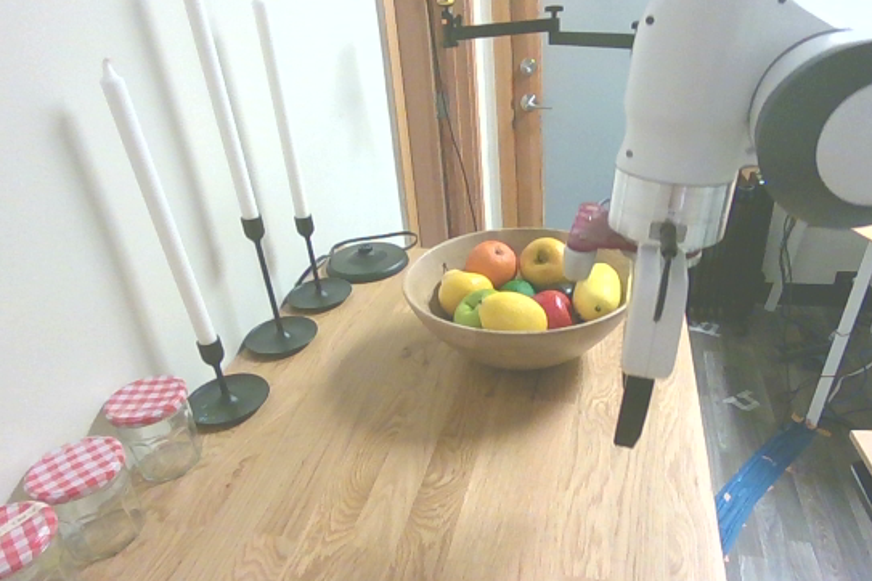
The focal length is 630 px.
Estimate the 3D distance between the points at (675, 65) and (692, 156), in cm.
6.0
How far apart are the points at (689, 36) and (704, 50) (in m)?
0.01
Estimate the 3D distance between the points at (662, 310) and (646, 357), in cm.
3.7
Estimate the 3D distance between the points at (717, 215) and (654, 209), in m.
0.04
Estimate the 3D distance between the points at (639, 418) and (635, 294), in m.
0.13
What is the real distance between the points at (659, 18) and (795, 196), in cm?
14.7
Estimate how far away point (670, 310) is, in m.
0.42
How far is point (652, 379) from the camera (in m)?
0.48
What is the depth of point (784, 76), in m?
0.38
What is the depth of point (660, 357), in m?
0.43
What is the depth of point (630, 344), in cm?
43.2
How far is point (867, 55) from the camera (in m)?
0.32
